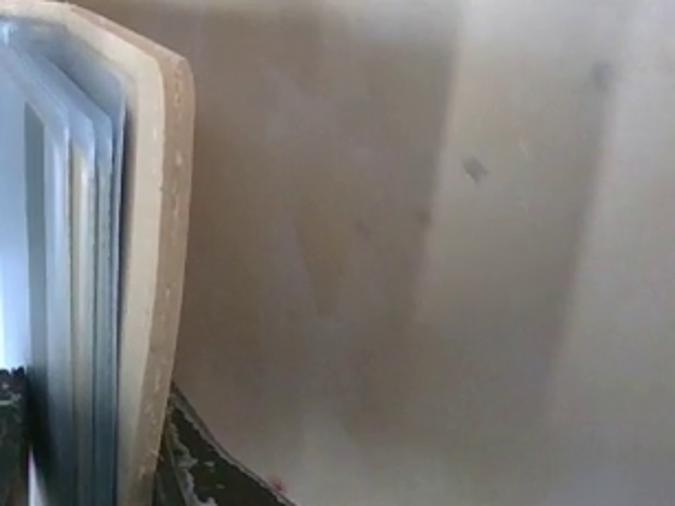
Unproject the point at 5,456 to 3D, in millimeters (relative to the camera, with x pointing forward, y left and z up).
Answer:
(104, 38, -23)

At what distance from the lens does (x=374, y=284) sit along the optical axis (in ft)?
0.431

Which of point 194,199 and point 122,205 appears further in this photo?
point 194,199

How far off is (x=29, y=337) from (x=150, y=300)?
1.35 inches

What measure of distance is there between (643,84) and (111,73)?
0.203 ft

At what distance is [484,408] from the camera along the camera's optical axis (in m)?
0.127

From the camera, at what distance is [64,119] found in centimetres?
12.2

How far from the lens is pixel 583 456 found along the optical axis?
0.399 ft

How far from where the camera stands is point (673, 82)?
0.350 feet

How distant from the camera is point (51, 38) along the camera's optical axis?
14.1cm

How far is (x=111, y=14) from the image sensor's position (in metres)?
0.145

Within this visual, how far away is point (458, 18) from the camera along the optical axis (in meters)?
0.117

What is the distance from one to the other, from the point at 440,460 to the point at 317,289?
28 mm

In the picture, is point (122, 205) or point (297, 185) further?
point (297, 185)

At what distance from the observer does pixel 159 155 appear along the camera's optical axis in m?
0.111

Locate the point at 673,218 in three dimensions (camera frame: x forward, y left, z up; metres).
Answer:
(0.110, -0.034, 0.004)

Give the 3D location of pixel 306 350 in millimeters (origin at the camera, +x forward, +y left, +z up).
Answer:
(140, 5, -14)

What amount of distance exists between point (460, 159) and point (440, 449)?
0.039m

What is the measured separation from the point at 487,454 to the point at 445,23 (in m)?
0.054
